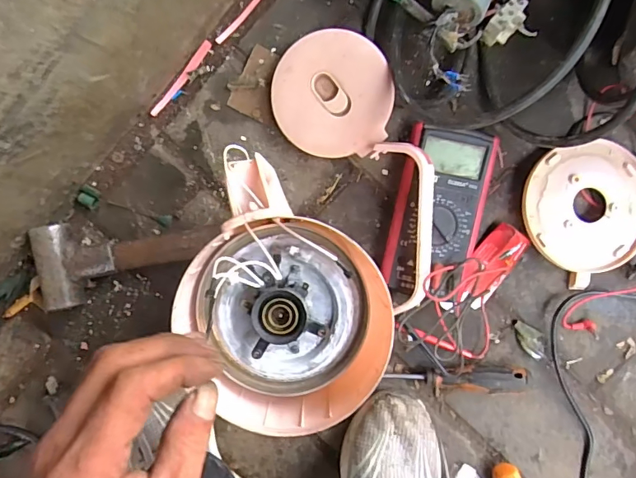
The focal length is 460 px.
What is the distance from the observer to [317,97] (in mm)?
481

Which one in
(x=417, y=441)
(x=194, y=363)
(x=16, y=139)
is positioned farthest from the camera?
(x=417, y=441)

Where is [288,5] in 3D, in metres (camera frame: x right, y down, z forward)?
(-0.032, -0.255, 0.501)

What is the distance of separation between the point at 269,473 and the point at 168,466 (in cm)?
34.7

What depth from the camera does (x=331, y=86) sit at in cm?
47.9

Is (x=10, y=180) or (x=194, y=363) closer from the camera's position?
(x=194, y=363)

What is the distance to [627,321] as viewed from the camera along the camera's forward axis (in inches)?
20.42

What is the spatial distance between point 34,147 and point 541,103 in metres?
0.51

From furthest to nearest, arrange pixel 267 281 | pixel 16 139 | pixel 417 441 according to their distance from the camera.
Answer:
pixel 417 441
pixel 16 139
pixel 267 281

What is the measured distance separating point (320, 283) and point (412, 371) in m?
0.24

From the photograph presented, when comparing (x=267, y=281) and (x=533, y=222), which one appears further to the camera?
(x=533, y=222)

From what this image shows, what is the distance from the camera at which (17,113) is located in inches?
14.11

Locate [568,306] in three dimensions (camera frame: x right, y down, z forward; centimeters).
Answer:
(27.4, 7.3, 50.2)

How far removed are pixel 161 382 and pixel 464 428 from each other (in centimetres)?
41.9

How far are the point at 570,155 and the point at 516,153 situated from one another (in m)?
0.05

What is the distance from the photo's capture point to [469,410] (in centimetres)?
52.4

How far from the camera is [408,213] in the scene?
0.48 metres

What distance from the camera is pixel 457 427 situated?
526mm

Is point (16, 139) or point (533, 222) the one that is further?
point (533, 222)

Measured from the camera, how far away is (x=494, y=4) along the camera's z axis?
0.45 meters

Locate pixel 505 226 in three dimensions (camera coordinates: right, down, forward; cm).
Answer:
(20.1, -1.4, 49.3)

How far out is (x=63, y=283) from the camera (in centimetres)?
49.3

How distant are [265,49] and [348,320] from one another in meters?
0.33
